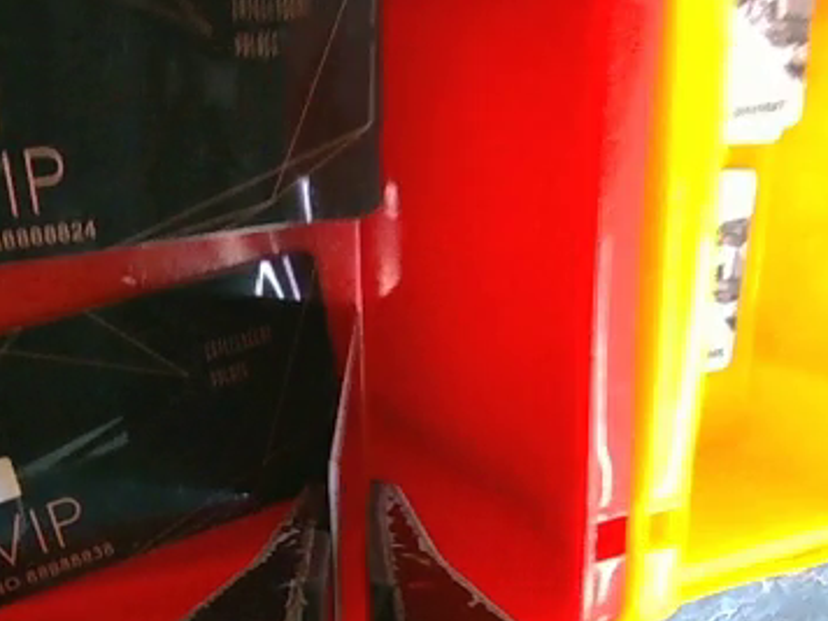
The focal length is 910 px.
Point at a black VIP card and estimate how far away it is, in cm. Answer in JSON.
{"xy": [80, 440], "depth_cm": 17.9}
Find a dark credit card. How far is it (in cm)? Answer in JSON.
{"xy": [101, 80], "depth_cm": 15.2}
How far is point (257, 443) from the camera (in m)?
0.20
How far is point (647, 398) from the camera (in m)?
0.14
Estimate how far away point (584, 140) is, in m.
0.13
